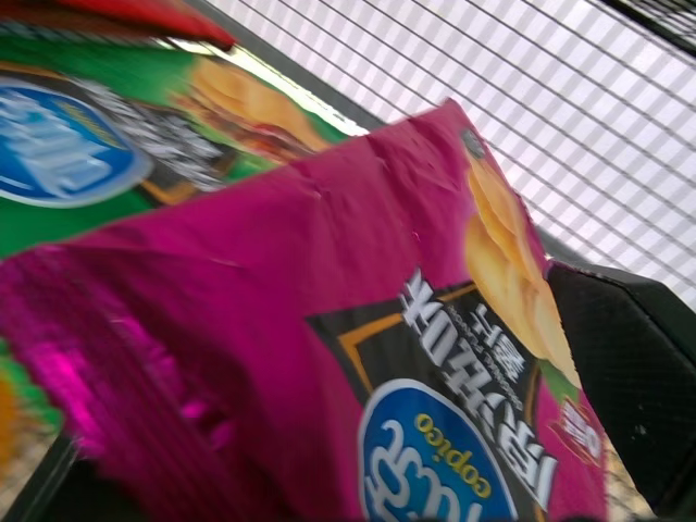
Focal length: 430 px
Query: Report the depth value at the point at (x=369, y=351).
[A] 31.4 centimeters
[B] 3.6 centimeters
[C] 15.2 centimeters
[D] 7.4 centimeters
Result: D
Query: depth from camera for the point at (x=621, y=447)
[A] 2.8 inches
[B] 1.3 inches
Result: A
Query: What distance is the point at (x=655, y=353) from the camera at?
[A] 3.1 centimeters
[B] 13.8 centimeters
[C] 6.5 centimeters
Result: C
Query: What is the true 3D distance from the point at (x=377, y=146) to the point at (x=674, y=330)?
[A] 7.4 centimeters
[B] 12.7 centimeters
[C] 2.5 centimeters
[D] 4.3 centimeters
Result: A
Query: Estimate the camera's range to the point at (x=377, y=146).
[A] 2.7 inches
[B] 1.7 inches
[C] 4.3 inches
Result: C
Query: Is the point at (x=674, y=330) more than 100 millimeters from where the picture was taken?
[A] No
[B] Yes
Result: A
